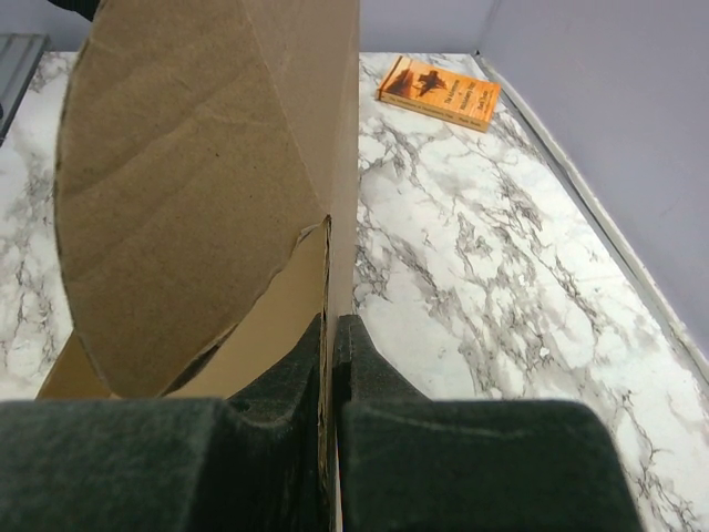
<question>Tell me the distance from the viewpoint to point (556, 114). Use cm.</question>
<answer>The camera sees point (556, 114) at a depth of 65.1cm.</answer>
<question>What is the depth value of point (475, 63)? Use cm.</question>
<answer>The distance between the camera and point (475, 63) comes out to 78.7cm.</answer>
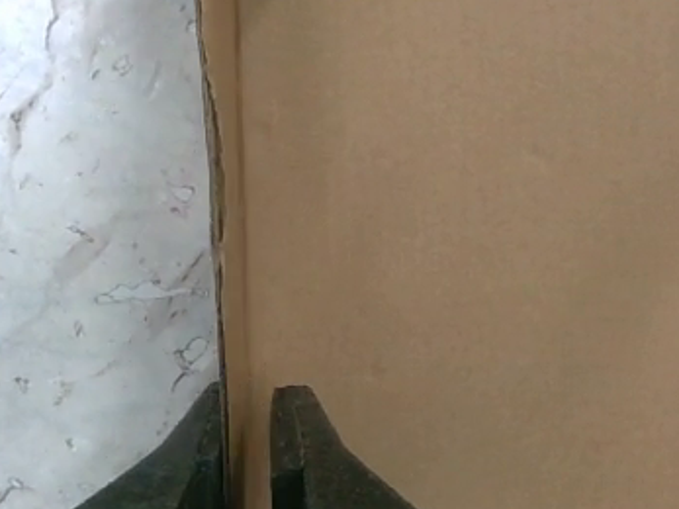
<question>Tell me the distance from the viewpoint to point (296, 136). Use cm.</question>
<answer>The camera sees point (296, 136) at a depth of 15.9cm.</answer>
<question>What is the depth value of point (372, 212)? Use cm.</question>
<answer>The distance between the camera and point (372, 212) comes out to 16.2cm.</answer>
